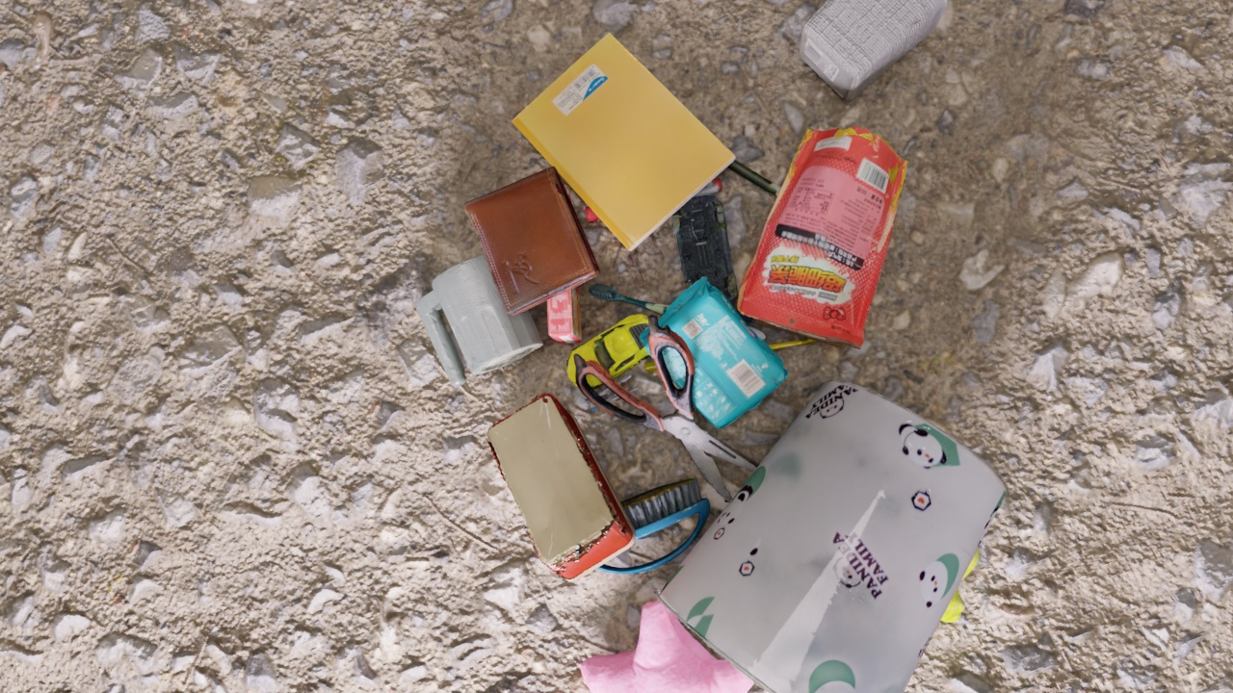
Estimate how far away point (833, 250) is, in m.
0.826
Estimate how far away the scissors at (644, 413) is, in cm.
86.8
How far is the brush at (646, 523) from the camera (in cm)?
88.2
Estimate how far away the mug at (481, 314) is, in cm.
91.6
